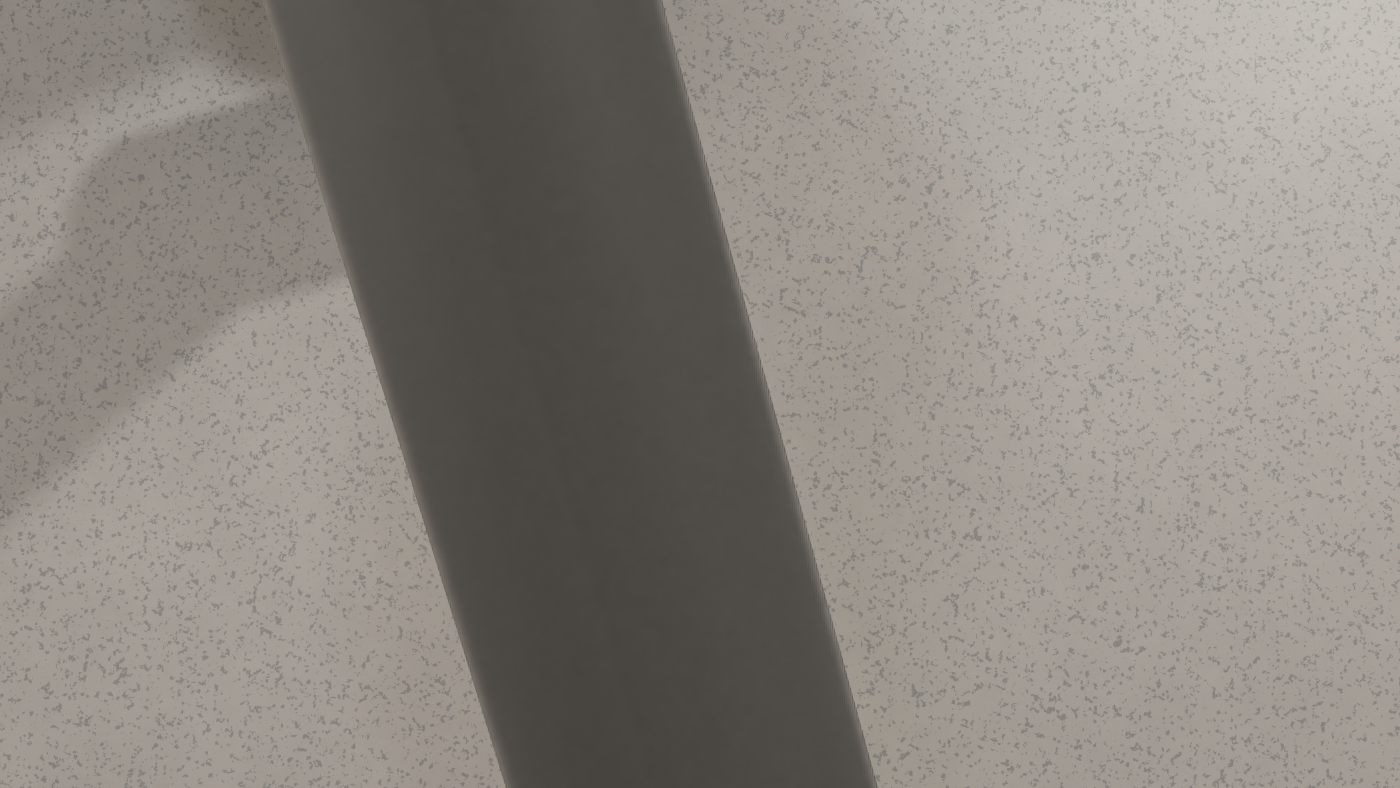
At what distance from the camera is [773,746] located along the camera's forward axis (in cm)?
31.2

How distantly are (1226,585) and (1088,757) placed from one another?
0.261 feet

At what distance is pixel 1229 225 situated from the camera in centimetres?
86.7

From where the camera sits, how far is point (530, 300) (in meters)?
0.295

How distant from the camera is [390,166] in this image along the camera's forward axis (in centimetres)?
29.4

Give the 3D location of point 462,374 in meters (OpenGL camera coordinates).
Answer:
(-0.030, 0.002, -0.299)

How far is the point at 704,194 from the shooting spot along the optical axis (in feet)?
1.014

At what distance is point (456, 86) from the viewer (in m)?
0.289

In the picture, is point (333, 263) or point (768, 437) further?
point (333, 263)

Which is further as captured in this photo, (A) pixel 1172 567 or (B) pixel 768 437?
(A) pixel 1172 567

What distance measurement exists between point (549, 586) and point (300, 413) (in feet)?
1.854

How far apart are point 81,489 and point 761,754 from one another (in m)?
0.587

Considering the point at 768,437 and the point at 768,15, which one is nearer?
the point at 768,437

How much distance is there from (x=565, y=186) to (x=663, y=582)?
53 mm

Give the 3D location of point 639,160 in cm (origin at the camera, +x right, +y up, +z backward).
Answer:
(-0.8, 3.0, -29.8)

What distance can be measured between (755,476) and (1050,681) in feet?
1.801

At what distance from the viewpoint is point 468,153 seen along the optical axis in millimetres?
290

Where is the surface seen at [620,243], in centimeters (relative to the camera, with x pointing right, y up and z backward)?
(-1.0, 1.9, -29.7)

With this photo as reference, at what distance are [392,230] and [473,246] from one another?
1.2 cm

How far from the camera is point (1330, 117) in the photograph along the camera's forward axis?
2.866 ft

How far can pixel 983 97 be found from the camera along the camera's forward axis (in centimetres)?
87.5
